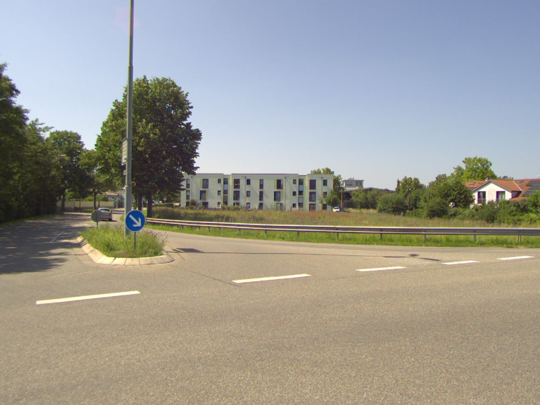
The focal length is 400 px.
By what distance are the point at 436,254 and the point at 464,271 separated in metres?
3.28

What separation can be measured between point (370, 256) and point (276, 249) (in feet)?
9.95

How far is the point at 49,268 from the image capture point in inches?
349

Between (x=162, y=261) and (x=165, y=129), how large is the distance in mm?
28299

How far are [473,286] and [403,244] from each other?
826 cm

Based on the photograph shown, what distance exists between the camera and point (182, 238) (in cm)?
1710

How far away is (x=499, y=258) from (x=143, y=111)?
3597 centimetres

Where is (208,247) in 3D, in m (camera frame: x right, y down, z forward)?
(-2.12, 1.48, 13.34)

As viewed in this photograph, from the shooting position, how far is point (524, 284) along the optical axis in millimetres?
7832

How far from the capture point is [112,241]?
1215cm

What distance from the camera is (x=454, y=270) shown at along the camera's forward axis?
30.8 ft

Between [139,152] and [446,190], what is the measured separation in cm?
4953

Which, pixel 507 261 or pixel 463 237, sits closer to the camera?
pixel 507 261

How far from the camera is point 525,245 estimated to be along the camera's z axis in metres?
16.1

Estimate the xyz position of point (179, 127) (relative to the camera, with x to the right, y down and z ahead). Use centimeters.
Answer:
(-867, -682, 3696)

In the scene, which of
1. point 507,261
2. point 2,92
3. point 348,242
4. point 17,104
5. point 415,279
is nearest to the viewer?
point 415,279

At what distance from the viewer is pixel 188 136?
40410 mm

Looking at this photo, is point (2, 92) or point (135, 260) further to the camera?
point (2, 92)

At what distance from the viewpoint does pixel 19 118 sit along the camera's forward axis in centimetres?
2594

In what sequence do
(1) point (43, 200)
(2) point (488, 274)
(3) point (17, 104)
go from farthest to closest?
(1) point (43, 200)
(3) point (17, 104)
(2) point (488, 274)

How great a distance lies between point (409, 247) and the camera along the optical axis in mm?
14481

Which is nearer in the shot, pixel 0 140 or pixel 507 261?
pixel 507 261

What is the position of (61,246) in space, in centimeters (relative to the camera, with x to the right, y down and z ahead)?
(-712, 145, 1313)
